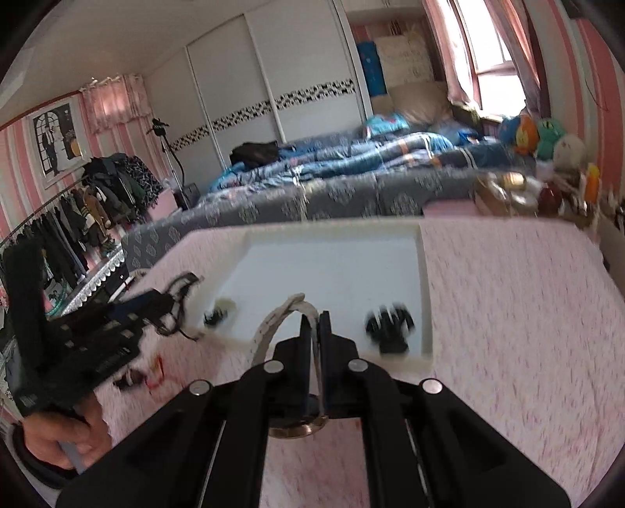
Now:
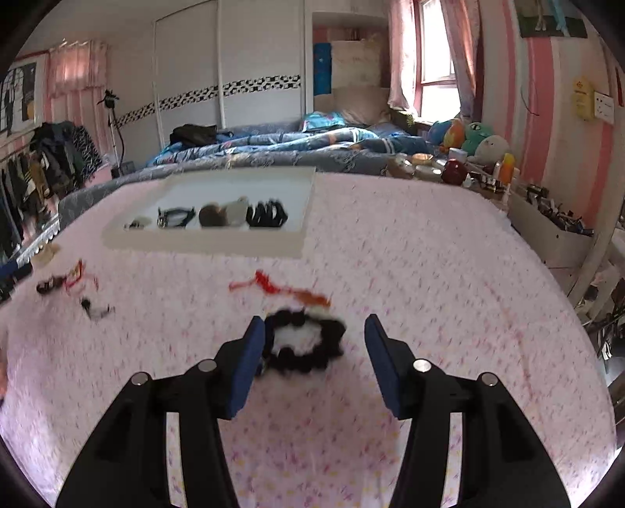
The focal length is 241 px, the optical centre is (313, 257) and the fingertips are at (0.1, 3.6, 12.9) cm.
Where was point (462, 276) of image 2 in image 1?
[572, 370]
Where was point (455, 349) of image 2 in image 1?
[552, 460]
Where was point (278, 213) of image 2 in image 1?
[408, 325]
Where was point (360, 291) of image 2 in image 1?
[487, 413]
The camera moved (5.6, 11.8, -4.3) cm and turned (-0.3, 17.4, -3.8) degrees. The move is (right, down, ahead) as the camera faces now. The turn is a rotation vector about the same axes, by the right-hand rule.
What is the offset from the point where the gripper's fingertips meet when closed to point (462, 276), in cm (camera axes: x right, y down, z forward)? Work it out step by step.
Match in image 1: (572, 370)
Lens distortion: too large to triangulate
Depth by eye ~ 24.0 cm
Right of the camera ~ 17.2 cm
Down from the camera ~ 2.2 cm
From the fingertips = (right, down, depth) - fingertips = (17.2, 2.2, 24.0) - (0.1, 3.6, 12.9) = (17.1, -1.4, 11.1) cm
Between the fingers? no
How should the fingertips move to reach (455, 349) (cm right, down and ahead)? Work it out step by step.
Match in image 1: (552, 460)
Lens distortion: too large to triangulate
Depth by eye ~ 16.6 cm
Right of the camera ~ 11.9 cm
Down from the camera ~ 7.7 cm
From the fingertips = (right, down, depth) - fingertips = (11.9, 7.7, 16.6) - (0.1, 3.6, 12.9) = (11.8, 4.1, 3.7) cm
Between the fingers? no
